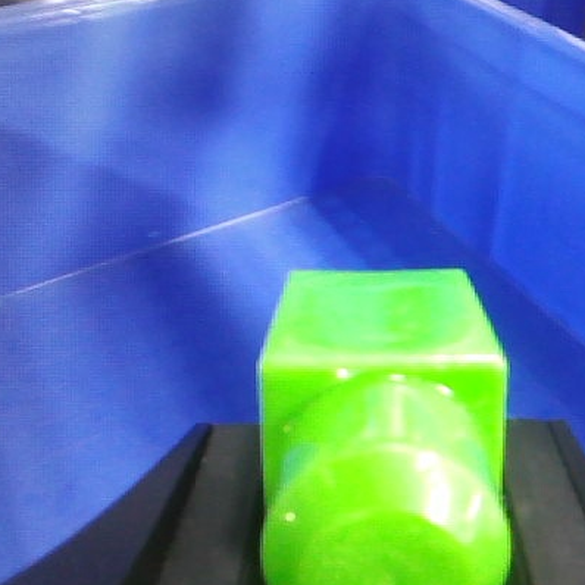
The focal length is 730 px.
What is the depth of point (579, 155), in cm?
35.9
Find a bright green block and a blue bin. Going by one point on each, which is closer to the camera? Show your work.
Bright green block: pixel (385, 369), depth ~ 9.3 cm
Blue bin: pixel (130, 162), depth ~ 43.6 cm
Comparison: 9.3 < 43.6
Answer: bright green block
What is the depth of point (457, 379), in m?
0.09
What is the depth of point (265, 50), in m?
0.44
